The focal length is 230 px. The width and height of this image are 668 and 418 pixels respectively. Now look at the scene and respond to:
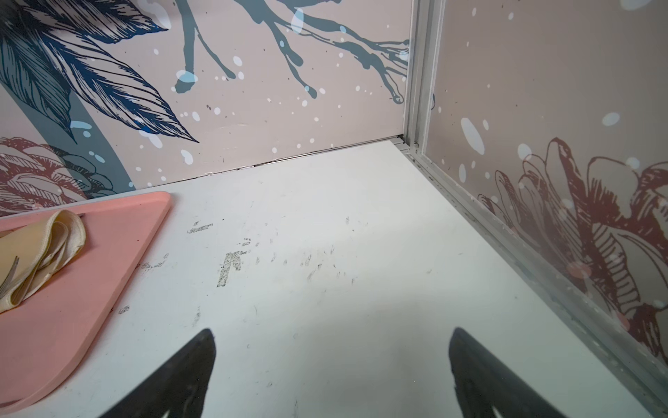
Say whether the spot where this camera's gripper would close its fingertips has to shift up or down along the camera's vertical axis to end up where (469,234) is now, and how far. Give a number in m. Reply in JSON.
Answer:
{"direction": "up", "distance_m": 0.021}

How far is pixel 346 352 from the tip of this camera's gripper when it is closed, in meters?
0.11

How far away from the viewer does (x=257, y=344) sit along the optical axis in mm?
200

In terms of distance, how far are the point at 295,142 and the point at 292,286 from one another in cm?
31.6

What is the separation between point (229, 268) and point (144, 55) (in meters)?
0.35

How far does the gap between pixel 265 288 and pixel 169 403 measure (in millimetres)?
173

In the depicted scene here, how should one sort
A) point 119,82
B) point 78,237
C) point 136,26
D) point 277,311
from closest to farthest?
point 277,311 < point 78,237 < point 136,26 < point 119,82

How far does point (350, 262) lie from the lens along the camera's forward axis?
0.26 meters

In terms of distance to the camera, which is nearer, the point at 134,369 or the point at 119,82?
the point at 134,369

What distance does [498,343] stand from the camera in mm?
183

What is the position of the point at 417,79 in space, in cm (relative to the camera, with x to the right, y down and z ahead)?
(16.1, -22.2, 44.0)

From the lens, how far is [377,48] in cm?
41.8

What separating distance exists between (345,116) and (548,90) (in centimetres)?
31.0

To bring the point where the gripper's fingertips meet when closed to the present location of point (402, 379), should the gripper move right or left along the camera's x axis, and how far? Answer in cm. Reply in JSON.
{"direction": "right", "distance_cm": 5.2}

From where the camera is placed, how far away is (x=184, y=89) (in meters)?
0.40

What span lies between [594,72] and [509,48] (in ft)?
0.32

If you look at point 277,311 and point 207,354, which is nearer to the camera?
point 207,354

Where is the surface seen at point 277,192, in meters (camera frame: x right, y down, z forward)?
(-0.085, -0.021, 0.371)

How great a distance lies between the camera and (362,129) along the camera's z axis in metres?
0.49

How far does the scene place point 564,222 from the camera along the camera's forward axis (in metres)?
0.25

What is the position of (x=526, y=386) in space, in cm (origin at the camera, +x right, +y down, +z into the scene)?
(5.5, 4.7, 6.6)

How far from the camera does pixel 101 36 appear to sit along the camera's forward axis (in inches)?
13.49

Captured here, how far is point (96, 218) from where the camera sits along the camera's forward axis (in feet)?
1.16

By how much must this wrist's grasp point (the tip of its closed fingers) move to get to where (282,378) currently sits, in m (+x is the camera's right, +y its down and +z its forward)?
(-0.039, 0.073, 0.085)

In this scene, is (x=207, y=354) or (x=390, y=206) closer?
(x=207, y=354)

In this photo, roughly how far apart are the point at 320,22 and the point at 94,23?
0.33 metres

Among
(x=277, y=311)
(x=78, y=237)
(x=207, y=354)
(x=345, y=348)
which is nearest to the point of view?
(x=207, y=354)
